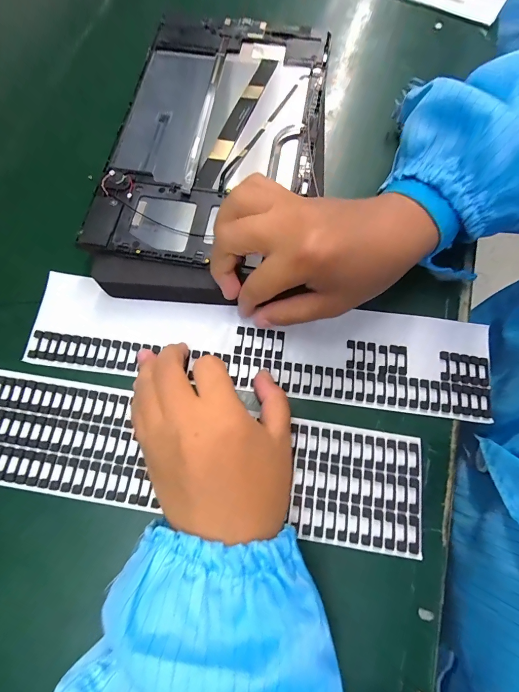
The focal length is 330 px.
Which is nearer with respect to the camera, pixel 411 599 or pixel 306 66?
pixel 411 599

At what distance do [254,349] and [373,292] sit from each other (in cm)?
8.5

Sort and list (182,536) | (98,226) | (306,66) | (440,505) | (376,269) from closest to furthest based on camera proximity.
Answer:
(182,536) < (376,269) < (440,505) < (98,226) < (306,66)

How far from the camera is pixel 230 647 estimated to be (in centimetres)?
12.7

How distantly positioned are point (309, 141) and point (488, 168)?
12.7 centimetres

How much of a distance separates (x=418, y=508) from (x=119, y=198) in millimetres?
280

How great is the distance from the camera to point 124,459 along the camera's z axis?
0.670 feet

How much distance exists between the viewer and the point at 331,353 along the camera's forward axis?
226 millimetres

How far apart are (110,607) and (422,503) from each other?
17.4 centimetres

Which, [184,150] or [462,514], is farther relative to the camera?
[184,150]

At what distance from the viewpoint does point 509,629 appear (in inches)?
5.62

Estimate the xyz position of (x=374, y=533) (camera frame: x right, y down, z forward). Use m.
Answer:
(0.068, 0.111, 0.194)

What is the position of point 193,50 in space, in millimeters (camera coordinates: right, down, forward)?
(-55, -247, 274)

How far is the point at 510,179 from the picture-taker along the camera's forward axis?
6.72 inches

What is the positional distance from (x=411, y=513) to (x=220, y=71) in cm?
35.5

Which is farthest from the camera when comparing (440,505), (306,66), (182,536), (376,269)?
(306,66)

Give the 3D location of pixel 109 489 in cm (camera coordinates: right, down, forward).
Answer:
(-9.1, 8.7, 20.0)

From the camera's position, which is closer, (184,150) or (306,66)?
(184,150)

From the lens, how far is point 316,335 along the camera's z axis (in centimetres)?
23.0

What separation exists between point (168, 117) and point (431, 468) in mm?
315

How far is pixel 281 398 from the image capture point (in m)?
0.196

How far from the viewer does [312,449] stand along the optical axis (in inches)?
8.18

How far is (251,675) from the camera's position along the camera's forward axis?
0.119 m
